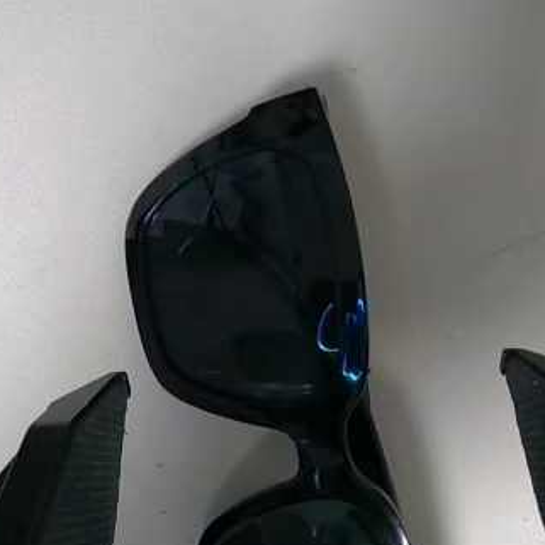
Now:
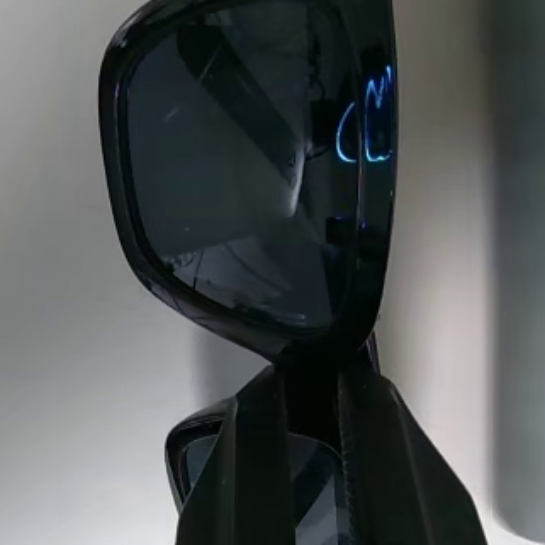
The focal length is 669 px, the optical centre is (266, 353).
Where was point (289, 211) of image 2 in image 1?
moved
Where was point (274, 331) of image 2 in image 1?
moved
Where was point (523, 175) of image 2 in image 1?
out of view
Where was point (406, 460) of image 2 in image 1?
on the gripper
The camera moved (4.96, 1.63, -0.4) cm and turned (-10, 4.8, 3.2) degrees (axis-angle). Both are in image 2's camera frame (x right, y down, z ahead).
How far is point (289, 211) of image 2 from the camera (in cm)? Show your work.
In image 1: it moved, so can't triangulate
Estimated depth ≈ 12.5 cm
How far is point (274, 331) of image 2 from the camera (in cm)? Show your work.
In image 1: it moved, so can't triangulate
Estimated depth ≈ 13.2 cm
